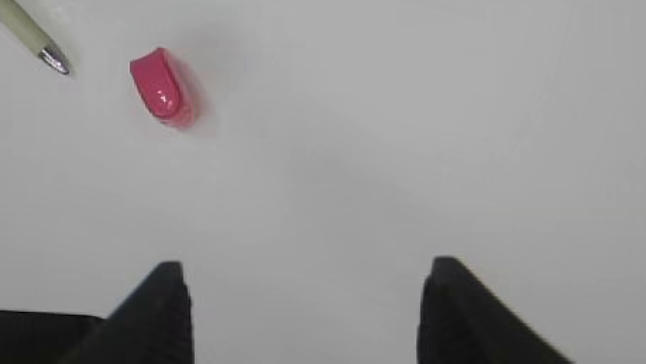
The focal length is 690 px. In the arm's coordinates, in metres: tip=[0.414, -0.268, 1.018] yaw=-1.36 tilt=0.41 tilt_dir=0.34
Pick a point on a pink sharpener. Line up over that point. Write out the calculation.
Pink sharpener: at (167, 96)
Going straight down, the gripper lands at: (318, 174)
Gap right in the picture ≈ -0.071 m
Gap up in the picture ≈ 0.040 m
Picture right, in the arm's axes = (cos(yaw), sin(yaw)) = (cos(-1.36), sin(-1.36)) = (0.209, -0.978)
Picture up, in the arm's axes = (-sin(yaw), cos(yaw)) = (0.978, 0.209)
Move = gap right × picture right + gap up × picture up = -0.071 × (0.209, -0.978) + 0.040 × (0.978, 0.209) = (0.024, 0.078) m
Target = tip + move = (0.414, -0.268) + (0.024, 0.078) = (0.438, -0.190) m
Distance to move = √(0.024² + 0.078²) = 0.082 m
Already lined up (within 0.02 m)? 0.082 ≥ 0.02, so no
